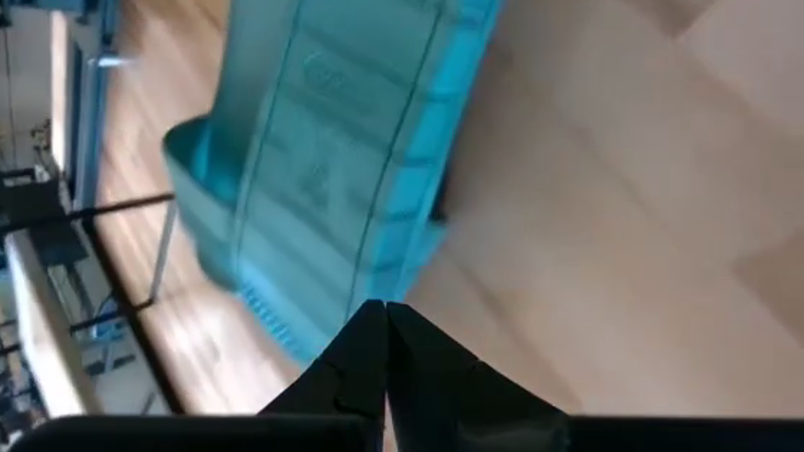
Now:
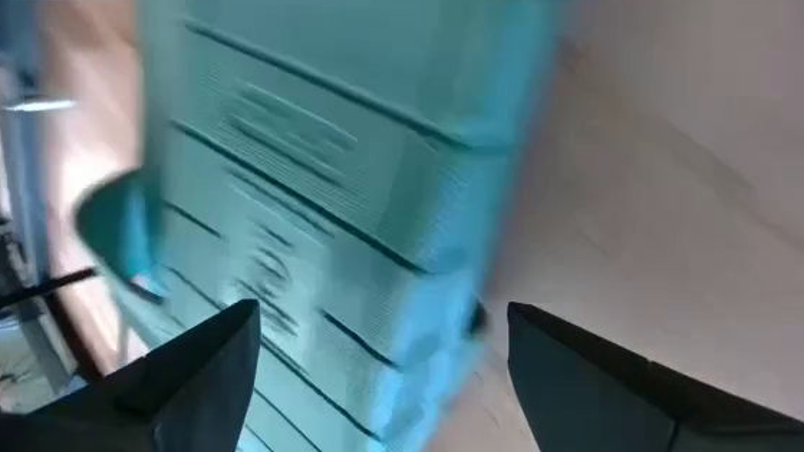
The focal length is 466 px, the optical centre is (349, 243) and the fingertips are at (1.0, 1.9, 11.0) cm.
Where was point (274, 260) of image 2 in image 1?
[321, 163]
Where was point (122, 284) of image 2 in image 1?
[200, 192]
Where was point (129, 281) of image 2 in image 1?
[204, 190]
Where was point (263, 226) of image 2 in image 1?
[318, 143]
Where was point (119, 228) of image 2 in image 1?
[192, 155]
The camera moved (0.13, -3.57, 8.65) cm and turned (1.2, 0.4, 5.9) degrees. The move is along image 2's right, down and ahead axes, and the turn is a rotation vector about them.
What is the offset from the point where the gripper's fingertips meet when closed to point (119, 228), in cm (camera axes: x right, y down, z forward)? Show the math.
Same point in image 1: (192, 155)
Lens distortion: small
Without the rotation = (192, 155) rotated by (-1.2, -0.4, -5.9) degrees = (181, 182)
Disparity in x = 181 − 119 = 62 px
Pixels from centre = 181 − 349 = -168 px
Depth = (focal length × move right − pixels from centre × move ahead) ÷ disparity = (466 × 0.13 − (-168) × 8.65) ÷ 62 = (60.58 − (-1453.2)) ÷ 62 = 1513.78 ÷ 62 = 24.4 cm
Right of the camera = (x − centre x) × depth ÷ focal length = (119 − 349) × 24.4 ÷ 466 = -12.0 cm
Down from the camera = (y − centre y) × depth ÷ focal length = (228 − 243) × 24.4 ÷ 466 = -0.8 cm
Offset = (right, down, depth) − fingertips = (-12.0, -0.8, 24.4) − (1.0, 1.9, 11.0) = (-13.0, -2.7, 13.4) cm
If I closed now, would that point be between the fingertips? no
